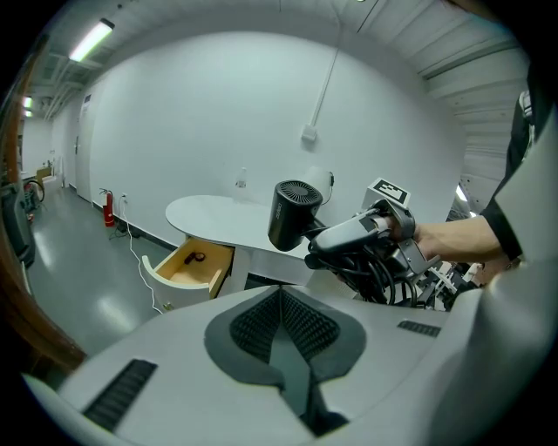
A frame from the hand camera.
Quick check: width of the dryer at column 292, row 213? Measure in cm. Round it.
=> 7
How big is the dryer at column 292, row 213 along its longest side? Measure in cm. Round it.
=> 12
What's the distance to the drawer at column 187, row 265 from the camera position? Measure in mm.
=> 528
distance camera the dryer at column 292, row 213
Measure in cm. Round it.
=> 18
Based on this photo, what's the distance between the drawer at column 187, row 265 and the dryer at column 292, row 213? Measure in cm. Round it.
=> 61
